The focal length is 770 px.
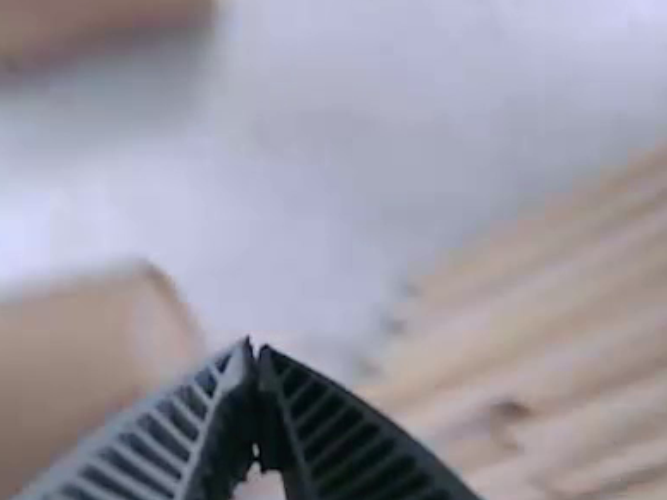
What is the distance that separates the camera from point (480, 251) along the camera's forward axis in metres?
0.16

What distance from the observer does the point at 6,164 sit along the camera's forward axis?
8.26 inches

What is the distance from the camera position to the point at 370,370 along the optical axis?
0.554 feet

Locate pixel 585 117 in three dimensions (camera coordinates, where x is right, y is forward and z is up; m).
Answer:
(0.055, 0.173, 0.029)

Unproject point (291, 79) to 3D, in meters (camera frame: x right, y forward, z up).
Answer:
(-0.011, 0.195, 0.043)

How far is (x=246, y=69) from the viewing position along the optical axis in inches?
7.83

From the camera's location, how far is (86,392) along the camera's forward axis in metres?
0.13

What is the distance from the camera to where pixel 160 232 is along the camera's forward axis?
192 mm

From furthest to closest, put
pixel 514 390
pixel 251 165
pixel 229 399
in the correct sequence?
pixel 251 165 → pixel 514 390 → pixel 229 399

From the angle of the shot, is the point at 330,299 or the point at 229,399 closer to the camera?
the point at 229,399

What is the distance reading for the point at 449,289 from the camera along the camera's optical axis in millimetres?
163

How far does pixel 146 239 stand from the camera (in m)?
0.19

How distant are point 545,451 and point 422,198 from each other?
0.06 m

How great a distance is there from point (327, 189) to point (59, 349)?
0.07m

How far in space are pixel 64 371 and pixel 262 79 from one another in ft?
0.31

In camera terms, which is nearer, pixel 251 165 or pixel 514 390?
pixel 514 390

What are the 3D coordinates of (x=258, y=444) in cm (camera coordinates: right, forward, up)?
(-1.2, 12.5, -3.1)

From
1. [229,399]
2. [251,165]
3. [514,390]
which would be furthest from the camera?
[251,165]

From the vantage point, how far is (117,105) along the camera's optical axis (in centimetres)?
20.6

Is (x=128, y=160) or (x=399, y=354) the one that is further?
(x=128, y=160)

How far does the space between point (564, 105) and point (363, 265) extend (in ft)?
0.19

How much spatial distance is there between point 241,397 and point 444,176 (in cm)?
7.9

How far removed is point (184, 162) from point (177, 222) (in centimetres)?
1.6
